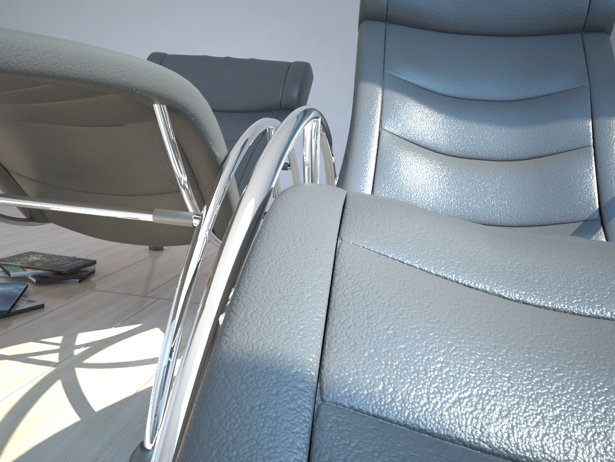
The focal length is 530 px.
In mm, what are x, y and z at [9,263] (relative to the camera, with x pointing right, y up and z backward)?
(-1143, -126, -2042)

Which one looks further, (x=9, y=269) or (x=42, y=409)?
(x=9, y=269)

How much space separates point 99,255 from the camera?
2507 mm

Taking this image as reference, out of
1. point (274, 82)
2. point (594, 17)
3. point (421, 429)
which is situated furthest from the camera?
point (274, 82)

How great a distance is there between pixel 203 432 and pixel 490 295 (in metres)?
0.27

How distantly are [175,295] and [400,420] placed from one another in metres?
0.77

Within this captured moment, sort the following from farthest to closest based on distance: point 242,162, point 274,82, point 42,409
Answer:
point 274,82
point 242,162
point 42,409

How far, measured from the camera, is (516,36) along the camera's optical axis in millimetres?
1562

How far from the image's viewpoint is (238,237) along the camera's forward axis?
0.57 meters

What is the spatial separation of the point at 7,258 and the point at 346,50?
277 cm

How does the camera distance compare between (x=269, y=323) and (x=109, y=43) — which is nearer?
(x=269, y=323)

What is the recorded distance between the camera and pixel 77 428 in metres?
1.07

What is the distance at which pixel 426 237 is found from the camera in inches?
19.9

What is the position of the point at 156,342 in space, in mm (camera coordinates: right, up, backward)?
(-435, -321, -1535)

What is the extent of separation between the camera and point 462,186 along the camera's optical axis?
1.31m

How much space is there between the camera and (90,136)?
1162mm

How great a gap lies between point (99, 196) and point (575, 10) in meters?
1.41

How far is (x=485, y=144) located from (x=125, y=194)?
94cm

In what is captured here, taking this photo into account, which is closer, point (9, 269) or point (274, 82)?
point (9, 269)

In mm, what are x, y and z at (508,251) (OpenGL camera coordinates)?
(194, -20, -515)

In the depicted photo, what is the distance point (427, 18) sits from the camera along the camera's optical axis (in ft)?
5.17

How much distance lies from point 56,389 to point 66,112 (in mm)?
631

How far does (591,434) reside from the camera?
33 centimetres
